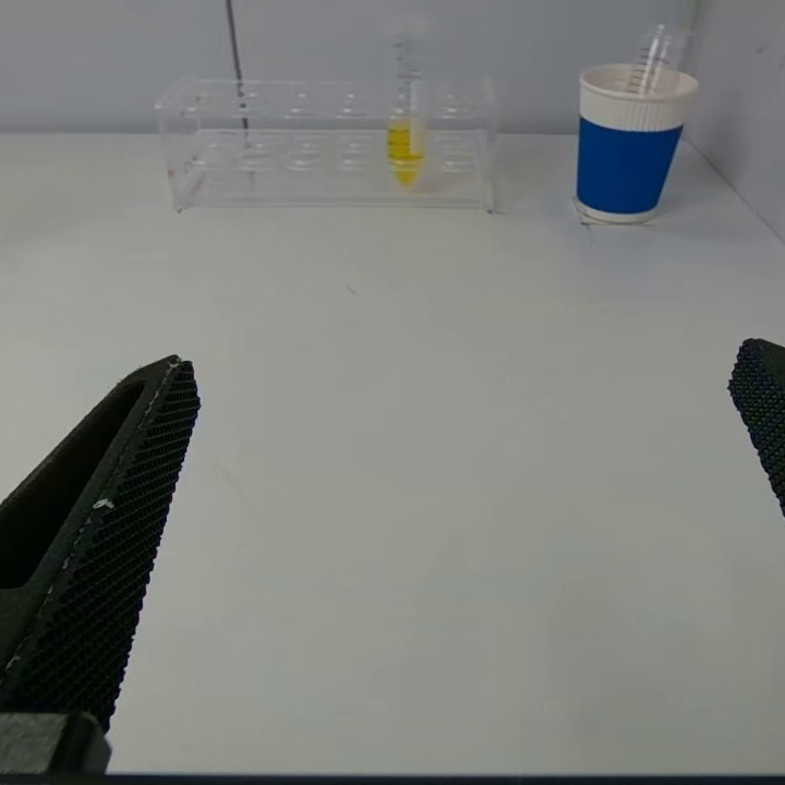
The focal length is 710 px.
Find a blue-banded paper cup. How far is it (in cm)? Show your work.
Location: (629, 123)
Edges: (633, 221), (639, 95)
Size in pixels = √((639 − 633)² + (221 − 95)²) = 126 px
Actual size ≈ 8.7 cm
Distance from the camera = focal length × actual size ÷ size in pixels = 710 × 8.7 ÷ 126 = 49.0 cm
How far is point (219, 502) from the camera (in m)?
0.30
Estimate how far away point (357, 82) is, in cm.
64.8
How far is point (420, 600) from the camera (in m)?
0.26
